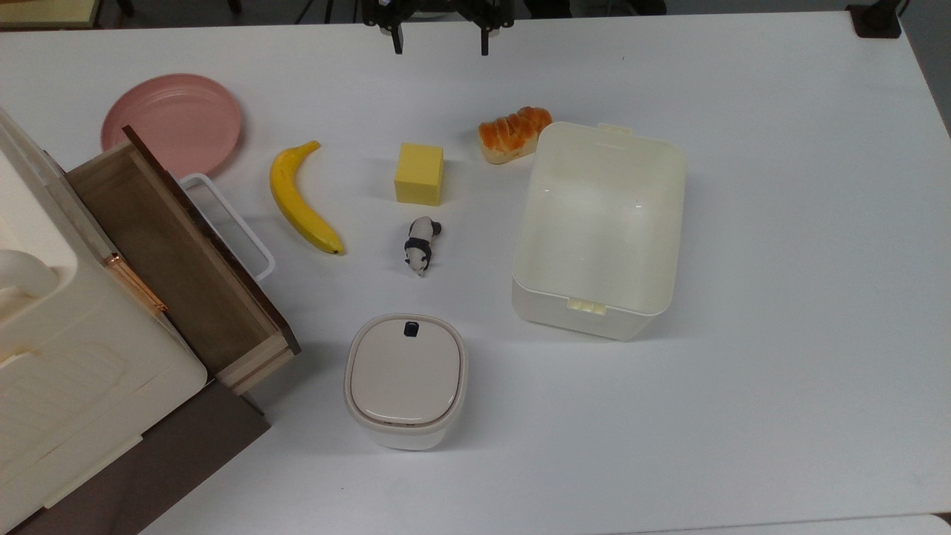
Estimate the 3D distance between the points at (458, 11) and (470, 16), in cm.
1.3
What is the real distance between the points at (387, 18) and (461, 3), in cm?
8.1
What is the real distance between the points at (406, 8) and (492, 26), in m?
0.089
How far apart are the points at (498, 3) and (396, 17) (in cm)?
10.2
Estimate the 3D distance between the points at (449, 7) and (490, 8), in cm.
5.6
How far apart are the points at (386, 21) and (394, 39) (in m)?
0.027
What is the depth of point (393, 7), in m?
0.681
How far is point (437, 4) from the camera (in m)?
0.647
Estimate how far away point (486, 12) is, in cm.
67.4
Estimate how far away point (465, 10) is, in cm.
64.5
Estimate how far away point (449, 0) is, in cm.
63.1
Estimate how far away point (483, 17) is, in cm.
66.2
